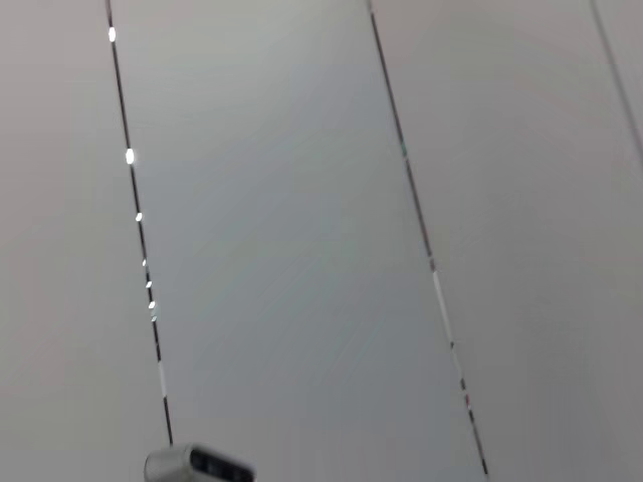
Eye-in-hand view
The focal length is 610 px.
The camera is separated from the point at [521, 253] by 28.0 inches.
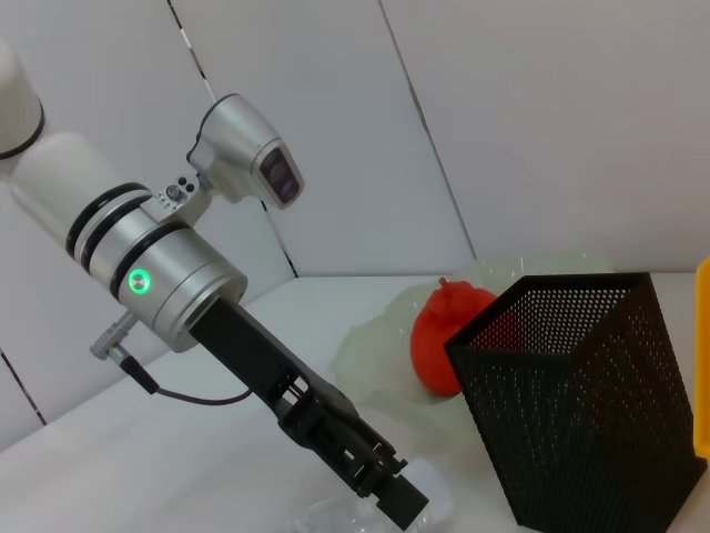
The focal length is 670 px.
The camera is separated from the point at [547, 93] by 22.1 inches.
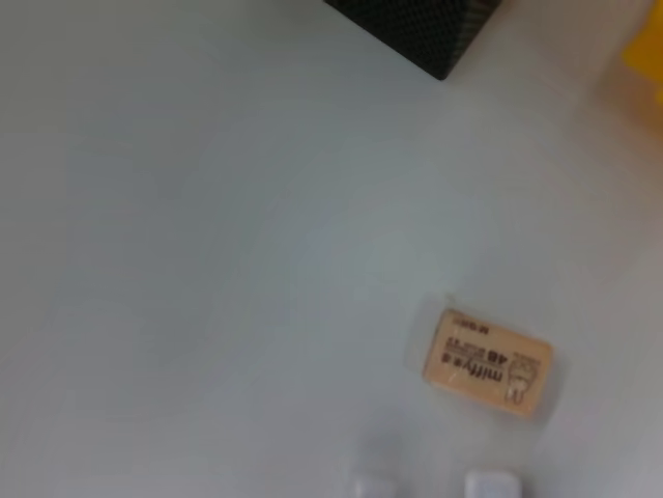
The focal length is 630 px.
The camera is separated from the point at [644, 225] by 7.6 inches.
